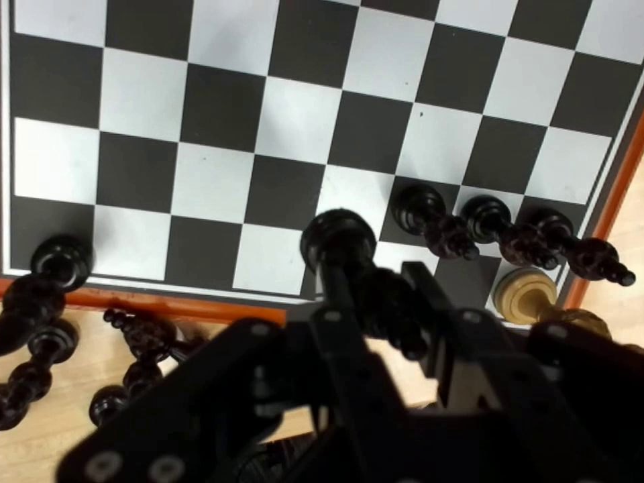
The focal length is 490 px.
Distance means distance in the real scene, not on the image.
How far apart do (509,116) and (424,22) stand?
70 mm

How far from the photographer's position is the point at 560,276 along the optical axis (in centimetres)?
31.9

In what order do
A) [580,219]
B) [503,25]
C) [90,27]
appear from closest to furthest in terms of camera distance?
[90,27]
[503,25]
[580,219]

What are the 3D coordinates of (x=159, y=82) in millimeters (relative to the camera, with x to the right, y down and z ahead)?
(-81, -79, 239)

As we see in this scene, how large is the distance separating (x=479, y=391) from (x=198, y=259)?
0.202 metres

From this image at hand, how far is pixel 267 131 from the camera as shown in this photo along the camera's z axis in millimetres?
257

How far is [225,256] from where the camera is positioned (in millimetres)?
277

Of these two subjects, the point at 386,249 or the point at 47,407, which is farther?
the point at 47,407

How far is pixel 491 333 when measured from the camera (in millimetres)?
123

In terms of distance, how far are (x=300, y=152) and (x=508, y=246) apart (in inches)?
4.54

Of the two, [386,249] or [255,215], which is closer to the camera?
[255,215]

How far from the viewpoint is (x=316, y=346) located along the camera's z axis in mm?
116

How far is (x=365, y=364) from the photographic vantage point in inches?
3.94

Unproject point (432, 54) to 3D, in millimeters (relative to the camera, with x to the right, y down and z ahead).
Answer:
(56, -96, 257)

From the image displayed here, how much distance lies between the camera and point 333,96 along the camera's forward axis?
0.840 feet

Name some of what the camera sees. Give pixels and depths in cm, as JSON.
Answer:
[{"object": "chess board", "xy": [212, 175], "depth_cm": 26.0}]

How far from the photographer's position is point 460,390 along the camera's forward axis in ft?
0.385

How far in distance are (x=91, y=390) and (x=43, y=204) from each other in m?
0.133
